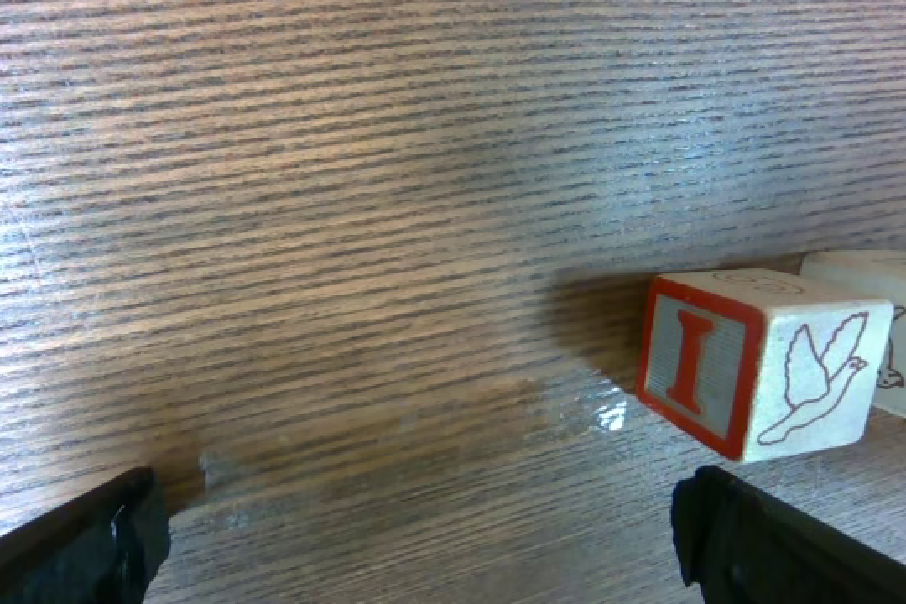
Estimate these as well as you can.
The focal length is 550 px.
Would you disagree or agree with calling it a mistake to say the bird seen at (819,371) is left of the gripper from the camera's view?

agree

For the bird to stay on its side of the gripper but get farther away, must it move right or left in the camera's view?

right

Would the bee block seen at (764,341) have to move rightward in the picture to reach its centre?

no

